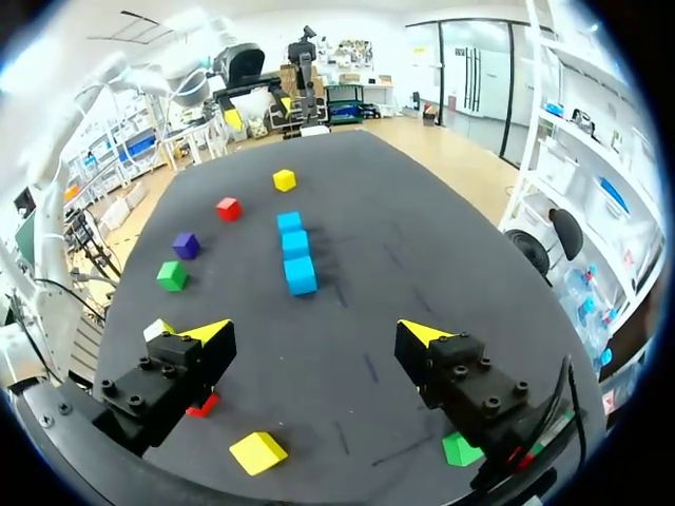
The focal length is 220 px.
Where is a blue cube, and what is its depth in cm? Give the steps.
Position in the image: (299, 269)
Edges: (296, 258), (304, 293)
Size in the image = sqrt((304 - 296)^2 + (293 - 258)^2) = 36 px
True size ≈ 4.0 cm
Distance from the camera = focal length * true size / size in the image = 220 * 4.0 / 36 = 24.4 cm
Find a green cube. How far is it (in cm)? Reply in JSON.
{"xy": [172, 276], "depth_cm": 24.7}
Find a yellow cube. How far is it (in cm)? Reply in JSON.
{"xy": [285, 178], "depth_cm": 41.1}
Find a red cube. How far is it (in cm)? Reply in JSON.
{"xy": [228, 208], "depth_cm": 35.1}
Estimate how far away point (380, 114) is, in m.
3.94
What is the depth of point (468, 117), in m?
2.84
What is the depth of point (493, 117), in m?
2.33
